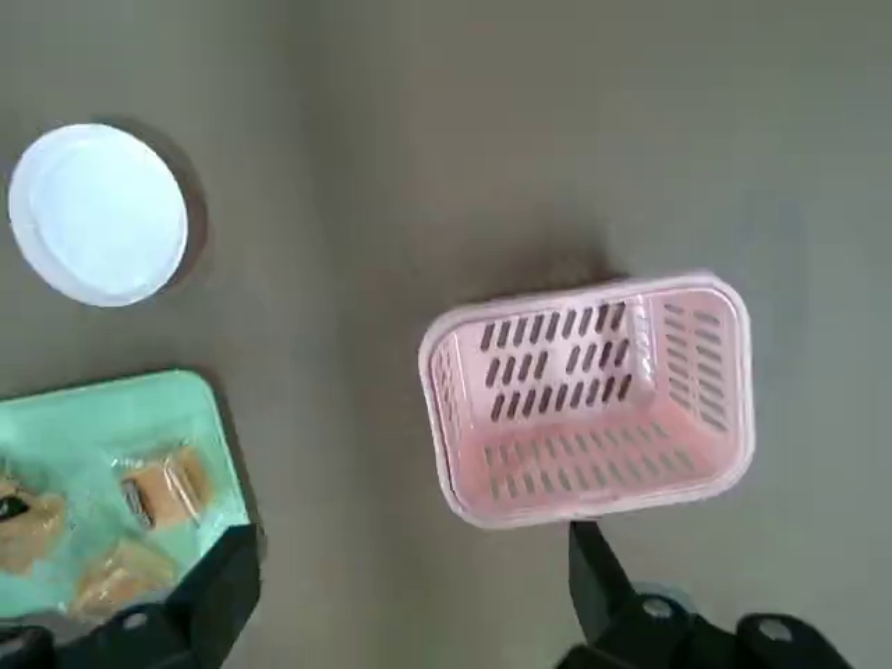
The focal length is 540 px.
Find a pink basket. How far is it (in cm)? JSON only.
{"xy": [587, 403], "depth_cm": 61.3}
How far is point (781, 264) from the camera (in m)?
0.58
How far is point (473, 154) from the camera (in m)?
0.56
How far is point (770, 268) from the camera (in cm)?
57.9
